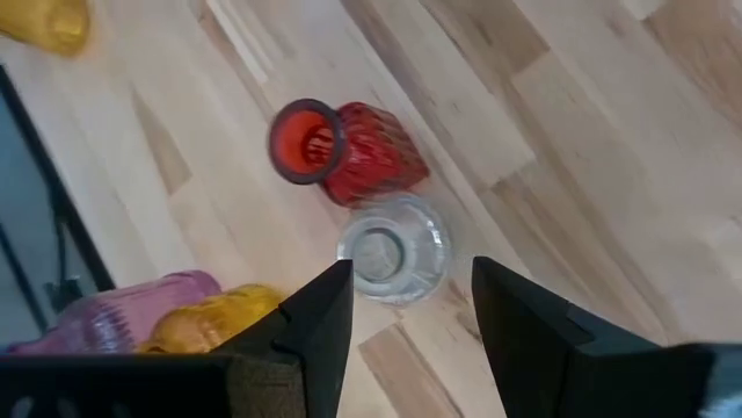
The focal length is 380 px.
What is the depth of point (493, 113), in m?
0.243
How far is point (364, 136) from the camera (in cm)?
18.4
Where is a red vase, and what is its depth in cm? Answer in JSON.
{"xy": [343, 149], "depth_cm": 16.5}
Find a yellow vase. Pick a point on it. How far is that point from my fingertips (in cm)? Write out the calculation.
Where the fingertips would meet: pixel (415, 274), depth ≈ 10.9 cm
Yellow vase: pixel (197, 326), depth ≈ 22.8 cm
Forward = object depth - fingertip depth = 22.8 - 10.9 = 11.9 cm
Right of the fingertips ≈ -12.1 cm
Down from the fingertips ≈ 5.2 cm
Total distance = √(forward² + right² + down²) = √(11.9² + (-12.1)² + 5.2²) = 17.7 cm
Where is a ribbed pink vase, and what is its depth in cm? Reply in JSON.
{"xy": [107, 323], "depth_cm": 23.3}
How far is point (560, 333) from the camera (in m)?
0.064
